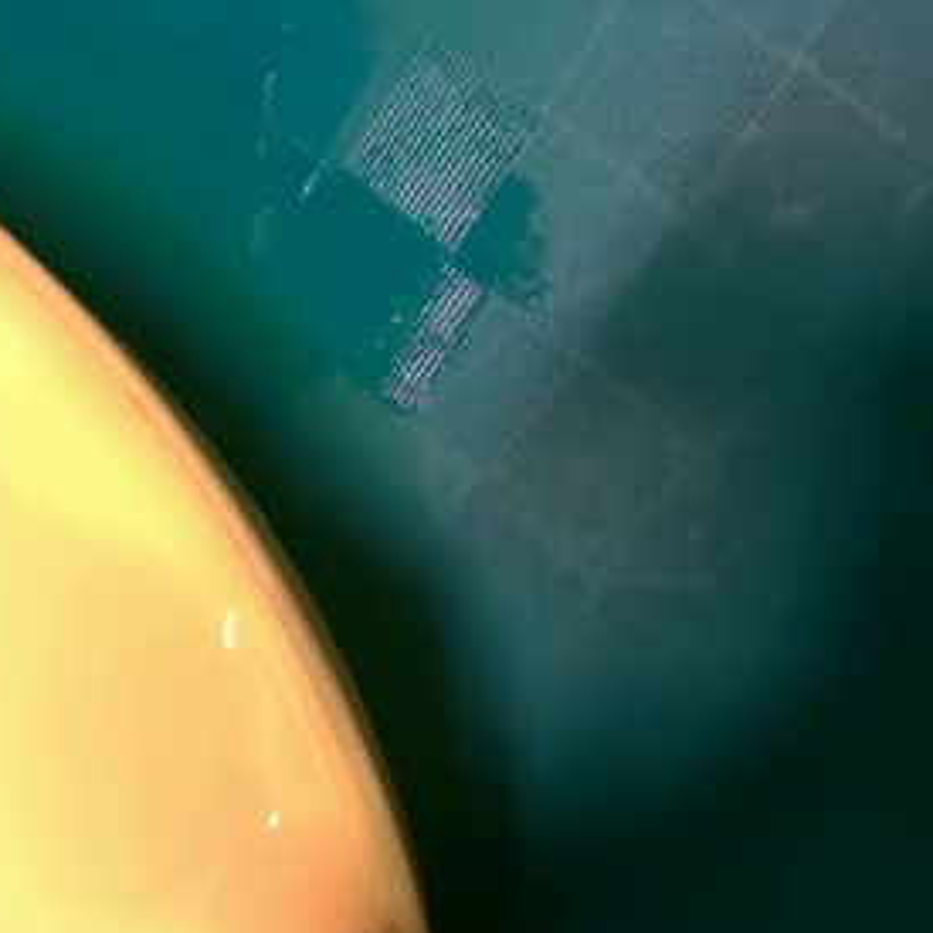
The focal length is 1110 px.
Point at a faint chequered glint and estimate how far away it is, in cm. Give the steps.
Position in the image: (439, 137)
Edges: (396, 205), (487, 79)
Size in pixels = sqrt((487 - 396)^2 + (205 - 79)^2) = 155 px
Physical size: about 1.2 cm
Distance from the camera = focal length * physical size / size in pixels = 1110 * 1.2 / 155 = 8.6 cm
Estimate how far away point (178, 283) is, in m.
0.09
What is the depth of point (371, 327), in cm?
9.0
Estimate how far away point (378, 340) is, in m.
0.09
